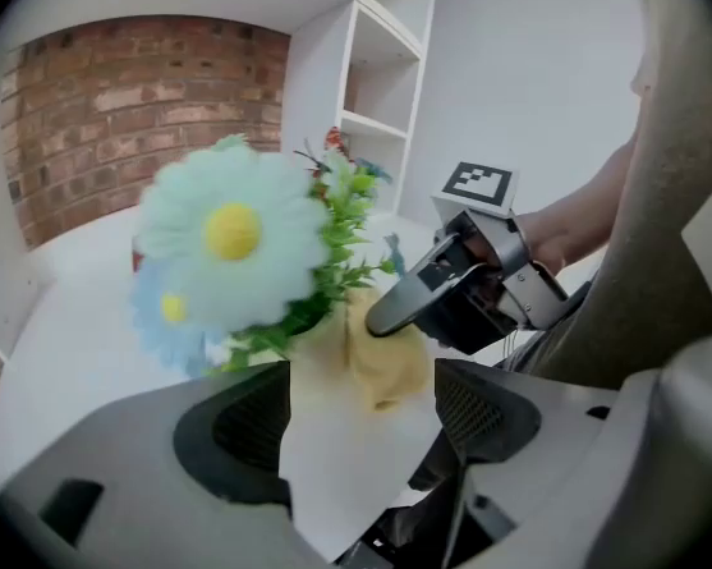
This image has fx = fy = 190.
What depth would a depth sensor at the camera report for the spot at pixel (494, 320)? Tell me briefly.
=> 15.4 cm or so.
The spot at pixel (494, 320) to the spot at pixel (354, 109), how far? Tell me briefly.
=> Around 75.2 cm, point to point.
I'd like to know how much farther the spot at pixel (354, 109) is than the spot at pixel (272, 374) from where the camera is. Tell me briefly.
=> Looks like 44.6 cm.
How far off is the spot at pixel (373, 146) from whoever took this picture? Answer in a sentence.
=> I'd say 54.3 cm.
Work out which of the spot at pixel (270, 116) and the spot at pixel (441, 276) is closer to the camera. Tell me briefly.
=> the spot at pixel (441, 276)
